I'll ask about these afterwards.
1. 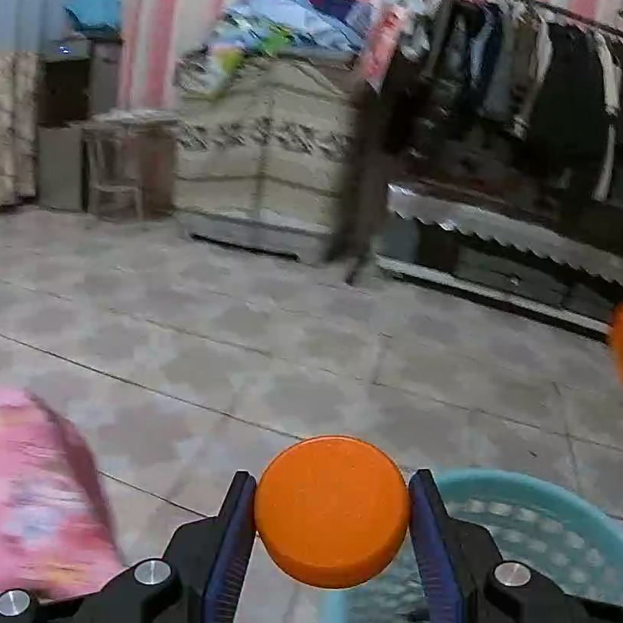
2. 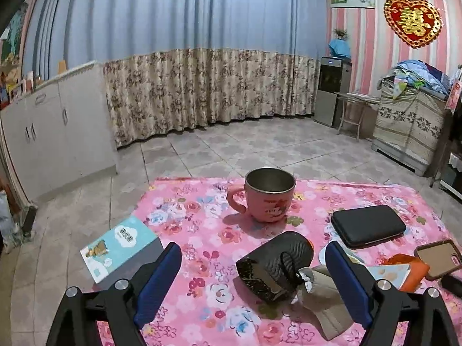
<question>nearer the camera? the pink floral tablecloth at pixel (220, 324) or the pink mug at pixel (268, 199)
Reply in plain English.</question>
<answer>Of the pink floral tablecloth at pixel (220, 324) and the pink mug at pixel (268, 199), the lower depth value goes to the pink floral tablecloth.</answer>
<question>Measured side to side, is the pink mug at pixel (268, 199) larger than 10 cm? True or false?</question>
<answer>false</answer>
